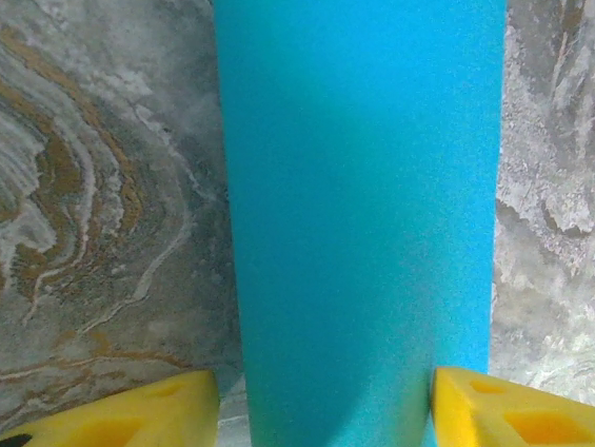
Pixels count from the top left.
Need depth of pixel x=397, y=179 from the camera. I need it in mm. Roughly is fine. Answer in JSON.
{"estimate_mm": 91}

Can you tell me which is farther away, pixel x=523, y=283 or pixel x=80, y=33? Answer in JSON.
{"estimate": "pixel x=523, y=283"}

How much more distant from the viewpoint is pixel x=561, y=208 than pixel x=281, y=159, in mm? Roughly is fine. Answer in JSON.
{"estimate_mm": 66}

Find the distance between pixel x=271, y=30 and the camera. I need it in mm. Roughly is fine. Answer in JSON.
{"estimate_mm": 80}

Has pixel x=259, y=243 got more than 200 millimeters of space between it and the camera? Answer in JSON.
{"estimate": false}

